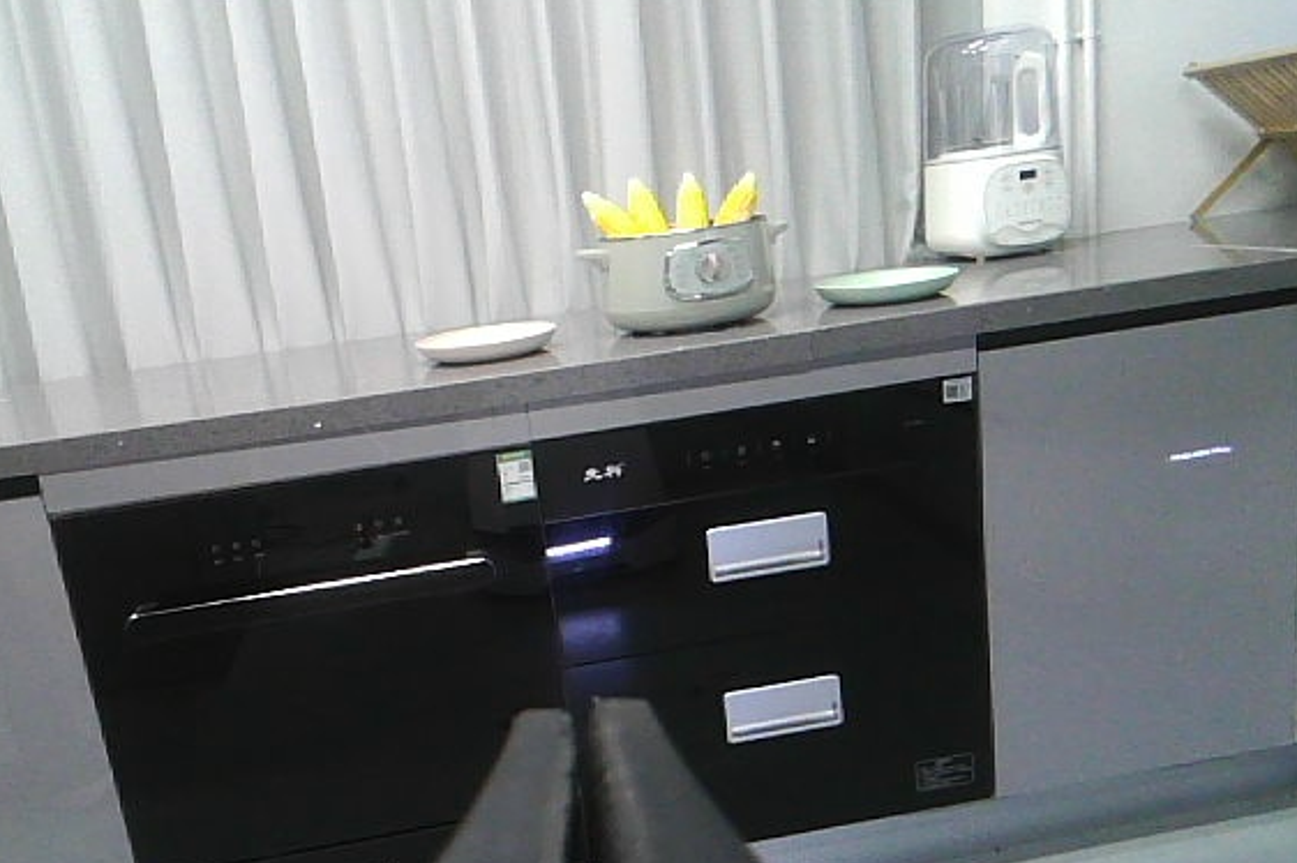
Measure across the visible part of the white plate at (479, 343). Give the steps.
Actual size ~ 18.3 cm
Opposite edges: (416, 351), (551, 336)
Size in the image = sqrt((551 - 416)**2 + (351 - 336)**2) = 136 px
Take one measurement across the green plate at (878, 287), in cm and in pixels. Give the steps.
Actual size ~ 18.2 cm
Opposite edges: (818, 294), (956, 278)
Size in the image = sqrt((956 - 818)**2 + (294 - 278)**2) = 139 px
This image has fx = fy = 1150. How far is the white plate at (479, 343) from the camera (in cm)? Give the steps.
Depth = focal length * actual size / size in the image = 1150 * 18.3 / 136 = 154.7 cm
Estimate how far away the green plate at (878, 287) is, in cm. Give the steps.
Depth = focal length * actual size / size in the image = 1150 * 18.2 / 139 = 150.6 cm
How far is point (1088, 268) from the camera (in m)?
1.66
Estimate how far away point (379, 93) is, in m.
1.93
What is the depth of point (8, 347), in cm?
197.6
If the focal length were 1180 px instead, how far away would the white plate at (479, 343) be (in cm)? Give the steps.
Depth = focal length * actual size / size in the image = 1180 * 18.3 / 136 = 158.8 cm
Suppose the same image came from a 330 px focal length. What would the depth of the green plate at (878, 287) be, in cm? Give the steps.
Depth = focal length * actual size / size in the image = 330 * 18.2 / 139 = 43.2 cm
